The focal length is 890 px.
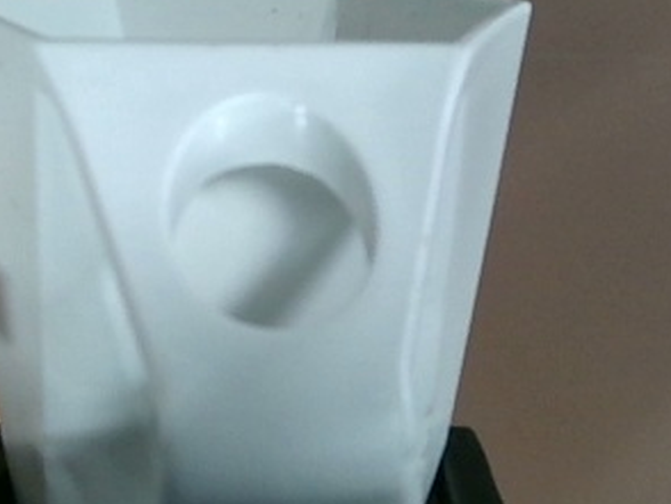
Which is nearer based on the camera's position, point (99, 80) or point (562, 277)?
point (99, 80)

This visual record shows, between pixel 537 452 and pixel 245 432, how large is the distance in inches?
13.29

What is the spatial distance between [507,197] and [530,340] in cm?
7.0

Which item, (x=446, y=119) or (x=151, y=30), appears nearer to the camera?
(x=446, y=119)

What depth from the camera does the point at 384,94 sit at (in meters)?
0.11

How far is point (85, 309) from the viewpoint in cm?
11.9

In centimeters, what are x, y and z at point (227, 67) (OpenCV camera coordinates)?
(-1.3, -2.3, 10.6)

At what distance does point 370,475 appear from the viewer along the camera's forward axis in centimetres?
13.5

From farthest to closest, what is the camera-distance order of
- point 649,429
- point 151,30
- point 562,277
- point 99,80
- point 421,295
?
point 649,429, point 562,277, point 151,30, point 421,295, point 99,80

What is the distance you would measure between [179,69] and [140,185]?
1.6cm

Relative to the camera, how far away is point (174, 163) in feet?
0.36

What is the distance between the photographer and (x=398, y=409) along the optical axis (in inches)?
5.17

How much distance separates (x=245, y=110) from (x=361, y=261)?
0.03 metres

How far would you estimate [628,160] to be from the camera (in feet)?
1.34

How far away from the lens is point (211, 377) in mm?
123

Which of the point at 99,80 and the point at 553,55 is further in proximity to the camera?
the point at 553,55

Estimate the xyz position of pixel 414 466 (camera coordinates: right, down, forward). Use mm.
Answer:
(12, 32, 138)

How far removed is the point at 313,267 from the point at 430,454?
3.8 centimetres

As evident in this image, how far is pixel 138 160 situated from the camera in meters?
0.11

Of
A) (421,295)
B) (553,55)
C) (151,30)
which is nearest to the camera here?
(421,295)

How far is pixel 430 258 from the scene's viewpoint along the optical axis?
122 mm

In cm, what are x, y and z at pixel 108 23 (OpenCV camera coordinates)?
(-4.8, -4.8, 18.1)
